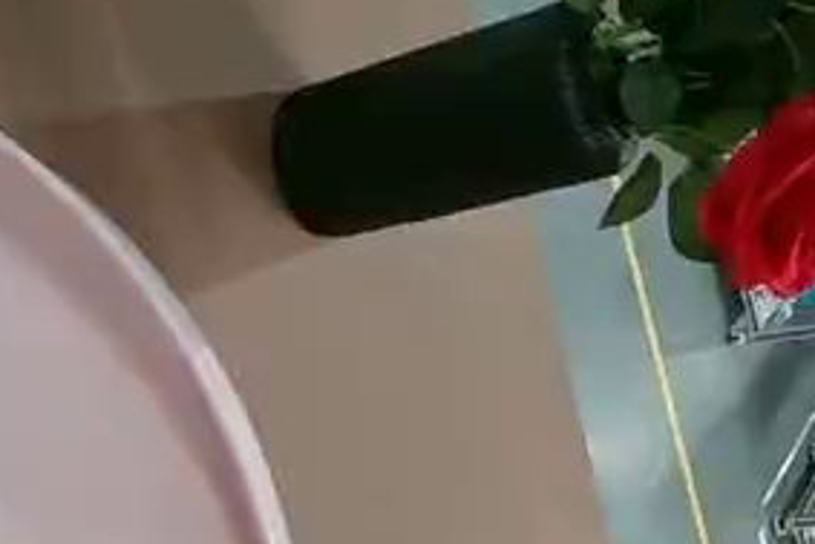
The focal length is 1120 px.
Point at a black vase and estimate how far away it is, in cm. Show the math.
Position in the image: (493, 113)
Endpoints: (421, 50), (464, 209)
Size in pixels = sqrt((464 - 421)^2 + (209 - 50)^2) = 165 px
Physical size ≈ 8.9 cm
Distance from the camera = focal length * physical size / size in pixels = 1120 * 8.9 / 165 = 60.4 cm
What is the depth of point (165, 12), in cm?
59.9
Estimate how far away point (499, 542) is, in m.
0.79
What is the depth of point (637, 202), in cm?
56.1
